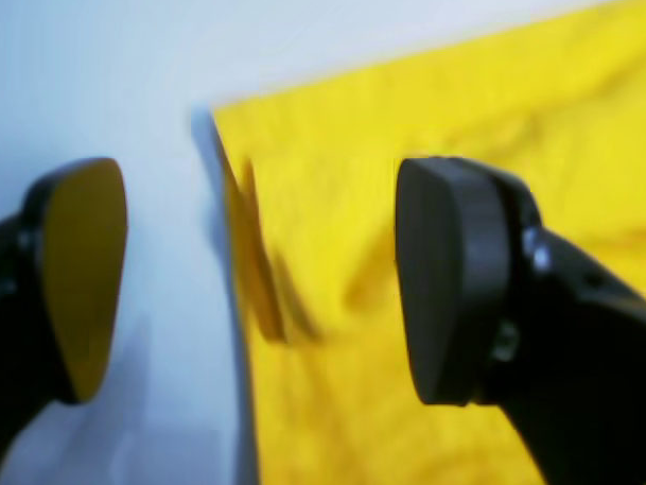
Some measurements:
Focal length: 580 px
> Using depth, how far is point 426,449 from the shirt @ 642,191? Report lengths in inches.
5 inches
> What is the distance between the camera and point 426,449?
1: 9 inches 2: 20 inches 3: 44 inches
1
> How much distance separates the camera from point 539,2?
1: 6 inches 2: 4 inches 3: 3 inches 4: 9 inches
4
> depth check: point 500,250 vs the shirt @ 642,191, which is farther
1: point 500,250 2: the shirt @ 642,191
2
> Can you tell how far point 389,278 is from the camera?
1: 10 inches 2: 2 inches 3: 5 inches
1
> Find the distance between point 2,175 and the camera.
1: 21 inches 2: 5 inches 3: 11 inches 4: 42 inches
3
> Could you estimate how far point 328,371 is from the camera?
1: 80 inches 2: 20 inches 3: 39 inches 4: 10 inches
4
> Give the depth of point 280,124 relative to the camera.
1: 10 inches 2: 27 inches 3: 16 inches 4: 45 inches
1
